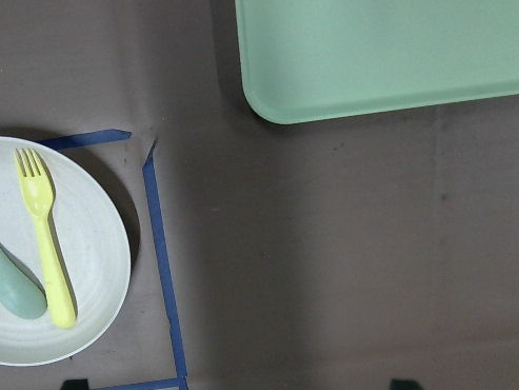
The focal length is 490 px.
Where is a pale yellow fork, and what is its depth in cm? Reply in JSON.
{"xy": [45, 236], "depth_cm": 41.7}
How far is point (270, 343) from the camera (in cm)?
46.2
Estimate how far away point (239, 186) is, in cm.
41.8
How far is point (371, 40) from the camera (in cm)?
38.2
